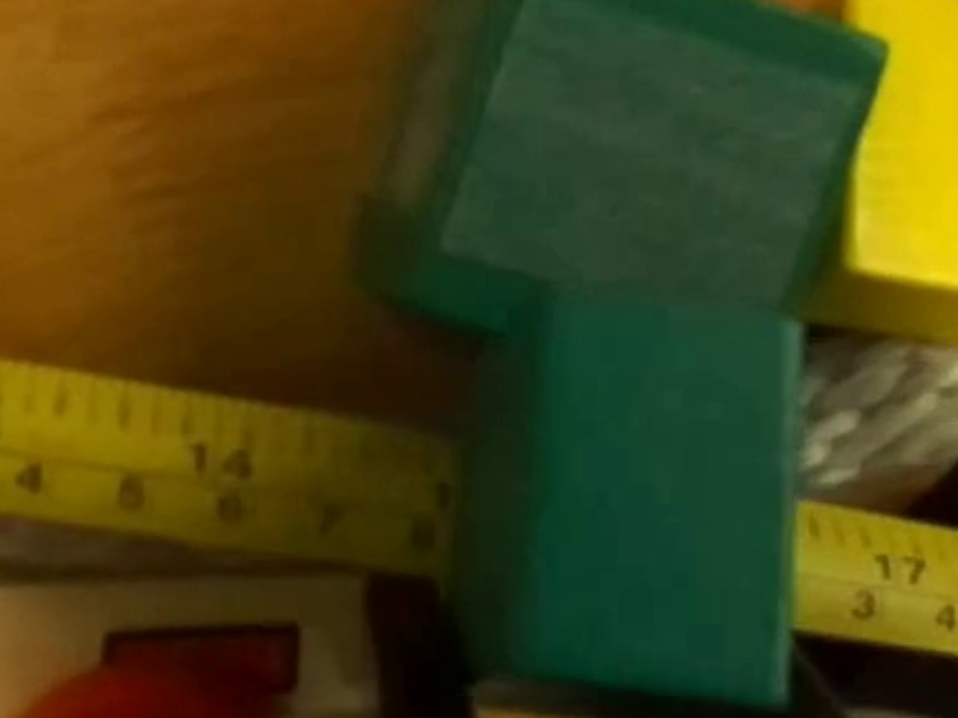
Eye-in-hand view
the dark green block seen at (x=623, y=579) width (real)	0.029 m
